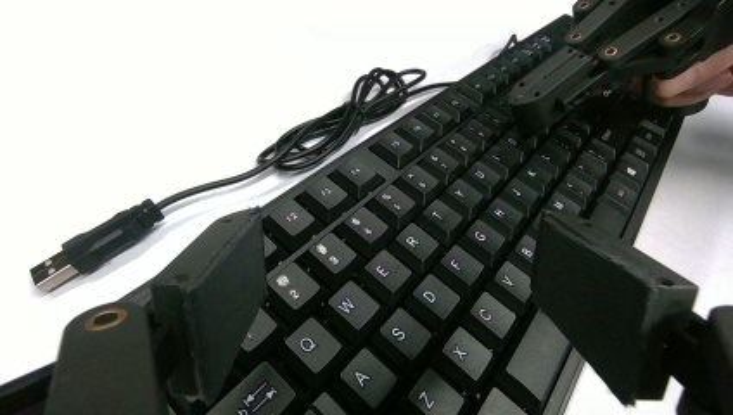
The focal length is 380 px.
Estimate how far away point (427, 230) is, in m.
0.159
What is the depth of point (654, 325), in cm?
6.4
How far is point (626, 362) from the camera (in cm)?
6.8
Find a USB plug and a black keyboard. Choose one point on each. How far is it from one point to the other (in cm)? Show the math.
USB plug: pixel (95, 246), depth ≈ 13.8 cm
Black keyboard: pixel (400, 327), depth ≈ 12.6 cm
Difference in the image plane ≈ 11.4 cm
Depth difference = 13.8 - 12.6 = 1.2 cm
Total distance = √(difference in the image plane² + depth difference²) = √(11.4² + 1.2²) = 11.5 cm
